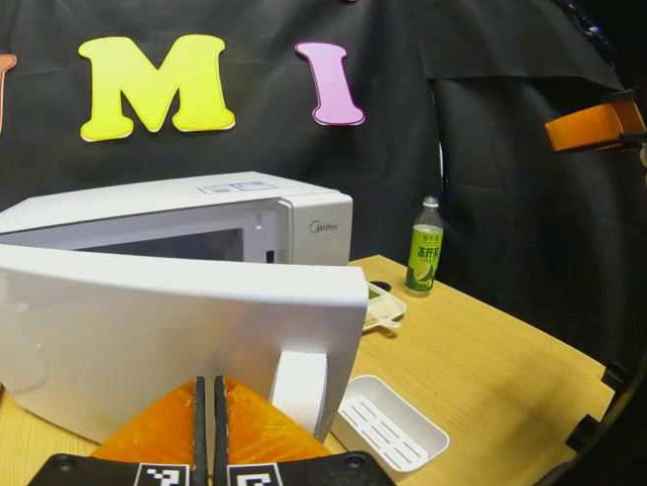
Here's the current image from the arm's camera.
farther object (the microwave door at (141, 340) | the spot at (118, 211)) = the spot at (118, 211)
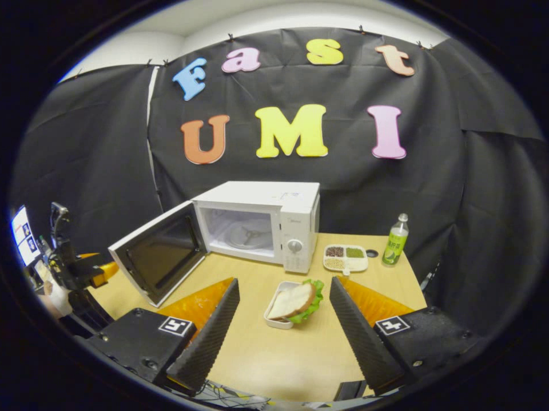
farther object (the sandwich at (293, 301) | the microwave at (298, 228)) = the microwave
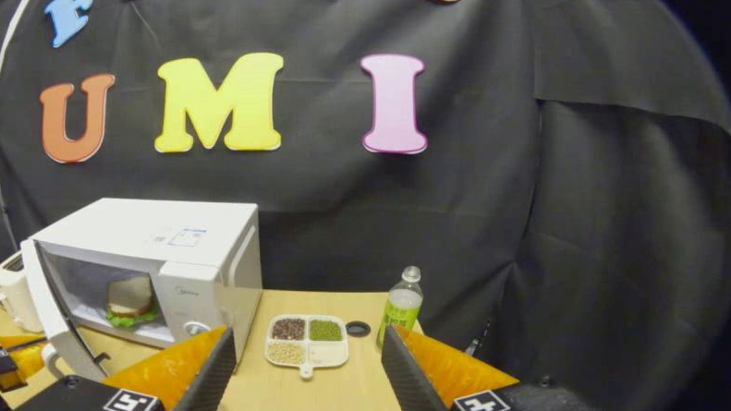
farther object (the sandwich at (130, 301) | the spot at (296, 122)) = the spot at (296, 122)
